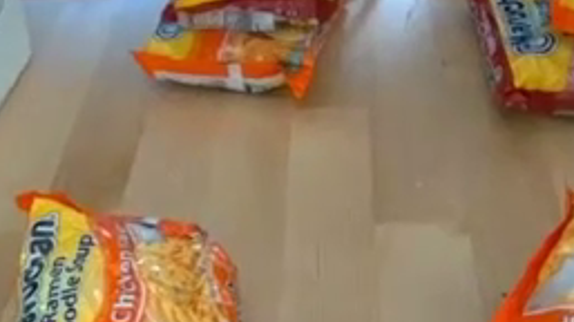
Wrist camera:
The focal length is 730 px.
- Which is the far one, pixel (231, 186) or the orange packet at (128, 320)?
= pixel (231, 186)
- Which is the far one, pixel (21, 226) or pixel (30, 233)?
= pixel (21, 226)
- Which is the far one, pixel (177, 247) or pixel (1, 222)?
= pixel (1, 222)
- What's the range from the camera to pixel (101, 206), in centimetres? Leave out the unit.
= 40.4
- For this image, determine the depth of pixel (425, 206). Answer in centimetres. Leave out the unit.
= 39.5
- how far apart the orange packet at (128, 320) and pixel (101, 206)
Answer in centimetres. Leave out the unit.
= 12.5
